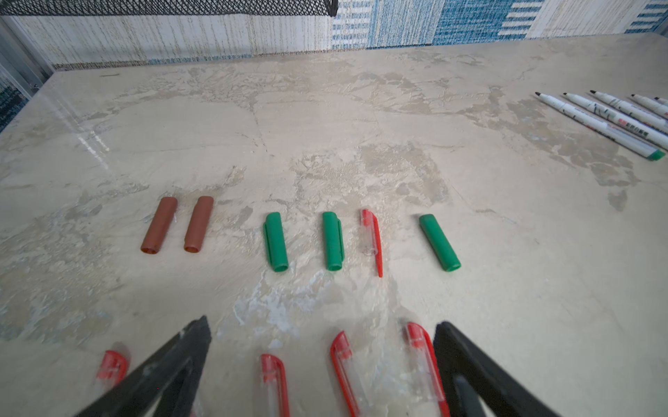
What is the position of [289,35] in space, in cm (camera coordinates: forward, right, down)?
(38.3, -5.1, -25.3)

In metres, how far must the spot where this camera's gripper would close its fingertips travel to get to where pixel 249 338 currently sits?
0.069

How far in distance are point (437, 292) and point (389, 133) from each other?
6.58 inches

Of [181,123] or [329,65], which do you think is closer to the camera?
[181,123]

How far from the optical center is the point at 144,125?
0.258 m

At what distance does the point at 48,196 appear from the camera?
7.82 inches

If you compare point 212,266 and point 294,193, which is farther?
point 294,193

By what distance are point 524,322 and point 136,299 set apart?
0.253 m

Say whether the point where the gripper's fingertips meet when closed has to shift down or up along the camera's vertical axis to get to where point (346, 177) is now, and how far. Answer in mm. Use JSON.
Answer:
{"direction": "up", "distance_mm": 72}

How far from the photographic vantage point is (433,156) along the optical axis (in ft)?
0.799

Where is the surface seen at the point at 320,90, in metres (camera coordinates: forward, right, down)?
(0.314, 0.000, -0.139)

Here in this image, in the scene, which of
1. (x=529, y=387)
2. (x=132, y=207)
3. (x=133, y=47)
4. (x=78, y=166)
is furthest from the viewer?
(x=133, y=47)

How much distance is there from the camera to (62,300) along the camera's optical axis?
0.494 ft

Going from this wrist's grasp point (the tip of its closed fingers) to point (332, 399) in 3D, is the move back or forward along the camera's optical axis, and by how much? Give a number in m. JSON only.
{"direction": "forward", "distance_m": 0.032}

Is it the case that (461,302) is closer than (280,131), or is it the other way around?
(461,302)

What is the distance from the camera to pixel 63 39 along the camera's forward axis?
323 mm

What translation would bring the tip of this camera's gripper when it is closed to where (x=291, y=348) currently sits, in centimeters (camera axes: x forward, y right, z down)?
(4.5, -1.7, 3.1)

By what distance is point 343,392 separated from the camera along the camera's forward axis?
125 mm

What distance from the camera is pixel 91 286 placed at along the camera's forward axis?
0.513 feet

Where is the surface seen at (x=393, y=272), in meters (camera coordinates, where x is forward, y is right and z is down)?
(0.169, 0.053, 0.048)

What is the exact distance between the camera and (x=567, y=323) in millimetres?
154

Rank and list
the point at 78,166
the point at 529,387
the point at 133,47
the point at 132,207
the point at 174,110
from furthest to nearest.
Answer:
the point at 133,47 → the point at 174,110 → the point at 78,166 → the point at 132,207 → the point at 529,387

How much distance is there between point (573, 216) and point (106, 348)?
35.9 centimetres

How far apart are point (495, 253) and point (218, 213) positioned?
0.730 feet

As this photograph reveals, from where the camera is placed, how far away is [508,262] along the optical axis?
17.7cm

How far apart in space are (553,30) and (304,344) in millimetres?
716

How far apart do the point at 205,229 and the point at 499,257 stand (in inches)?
8.91
